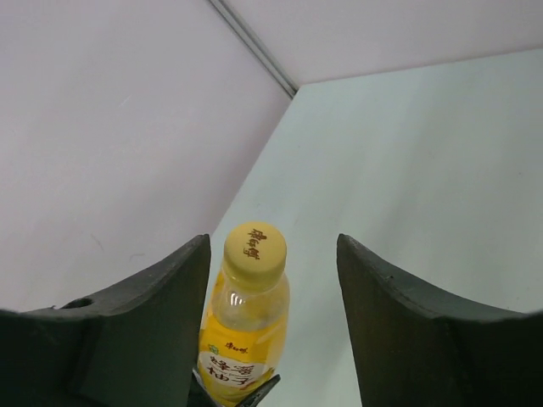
What is the distance between the bottle near 243,324 and the yellow cap near 255,246, measured point to point?
A) 7.2cm B) 10.4cm C) 5.0cm
Answer: C
the yellow cap how wide
A) 3.0cm B) 1.4cm C) 0.7cm D) 0.3cm
Answer: A
How far does the camera sit from the bottle?
A) 18.2cm B) 11.7cm C) 7.6cm
Answer: A
Range to the yellow cap?
A) 35.6cm B) 7.5cm C) 16.3cm
Answer: C
